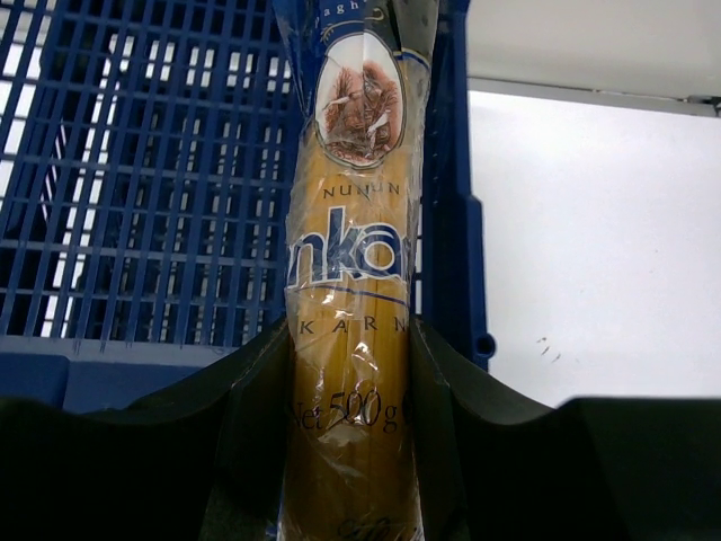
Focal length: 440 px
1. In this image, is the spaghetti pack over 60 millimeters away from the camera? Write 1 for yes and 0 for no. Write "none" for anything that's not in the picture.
1
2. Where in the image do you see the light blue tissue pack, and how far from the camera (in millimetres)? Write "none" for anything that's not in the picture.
none
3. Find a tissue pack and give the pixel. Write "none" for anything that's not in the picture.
none
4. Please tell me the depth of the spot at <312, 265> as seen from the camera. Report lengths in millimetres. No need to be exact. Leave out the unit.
128
